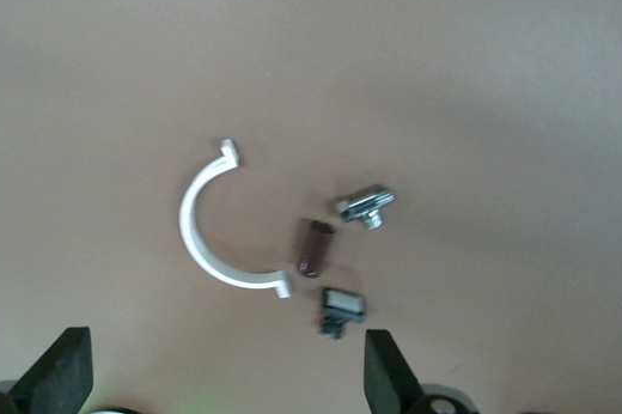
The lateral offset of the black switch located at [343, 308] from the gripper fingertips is 11 centimetres right.
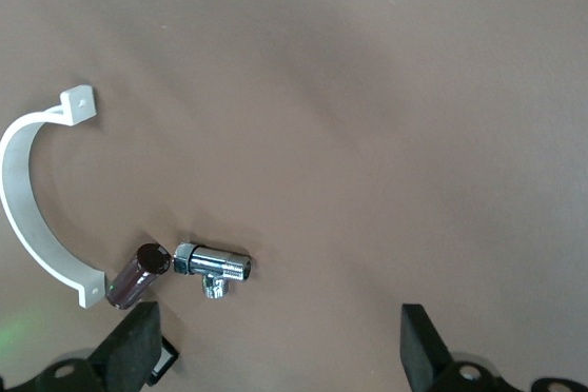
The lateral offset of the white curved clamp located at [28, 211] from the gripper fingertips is 24 centimetres left.
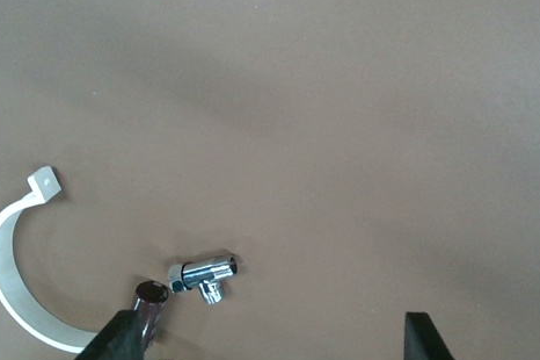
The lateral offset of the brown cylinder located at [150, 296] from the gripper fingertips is 13 centimetres left.
